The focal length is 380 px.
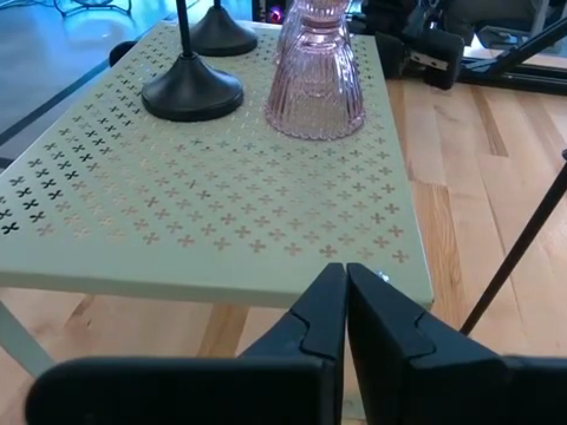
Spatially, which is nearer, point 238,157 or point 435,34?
point 238,157

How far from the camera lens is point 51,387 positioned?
0.122 ft

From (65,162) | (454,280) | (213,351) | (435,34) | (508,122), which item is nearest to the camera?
(65,162)

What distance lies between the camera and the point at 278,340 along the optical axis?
64mm

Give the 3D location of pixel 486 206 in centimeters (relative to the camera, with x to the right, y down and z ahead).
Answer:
(23.4, -0.8, 42.5)

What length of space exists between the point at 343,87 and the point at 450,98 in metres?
0.493

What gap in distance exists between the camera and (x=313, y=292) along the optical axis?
0.279 ft

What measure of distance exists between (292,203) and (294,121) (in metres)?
0.072

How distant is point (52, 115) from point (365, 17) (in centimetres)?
256.1

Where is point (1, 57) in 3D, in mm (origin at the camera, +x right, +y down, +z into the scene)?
(-2191, -1212, 3147)

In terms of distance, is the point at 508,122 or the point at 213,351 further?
the point at 508,122

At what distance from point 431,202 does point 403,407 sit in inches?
15.95

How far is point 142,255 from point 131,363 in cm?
15.0

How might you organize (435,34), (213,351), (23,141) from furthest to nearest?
(23,141)
(435,34)
(213,351)

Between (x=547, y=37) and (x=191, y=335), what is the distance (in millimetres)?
695

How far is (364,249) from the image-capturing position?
18.0cm

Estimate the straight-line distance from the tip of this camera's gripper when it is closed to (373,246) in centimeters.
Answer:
7.7

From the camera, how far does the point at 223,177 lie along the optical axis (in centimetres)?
21.8

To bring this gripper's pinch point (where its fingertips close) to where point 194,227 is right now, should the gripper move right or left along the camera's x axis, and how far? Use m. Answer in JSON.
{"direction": "left", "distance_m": 0.062}

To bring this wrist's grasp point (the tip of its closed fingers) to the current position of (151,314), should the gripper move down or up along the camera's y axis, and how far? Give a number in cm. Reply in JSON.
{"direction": "down", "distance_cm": 6.3}

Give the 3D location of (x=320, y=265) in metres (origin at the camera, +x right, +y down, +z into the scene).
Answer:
(0.017, 0.024, 0.174)

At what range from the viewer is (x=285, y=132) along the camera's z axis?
0.254m

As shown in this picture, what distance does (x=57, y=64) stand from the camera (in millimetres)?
3058

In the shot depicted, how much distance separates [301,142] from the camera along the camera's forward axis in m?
0.248

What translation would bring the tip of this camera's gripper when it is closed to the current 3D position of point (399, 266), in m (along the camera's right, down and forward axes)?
(0.035, 0.004, 0.064)

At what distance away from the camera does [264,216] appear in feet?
0.647
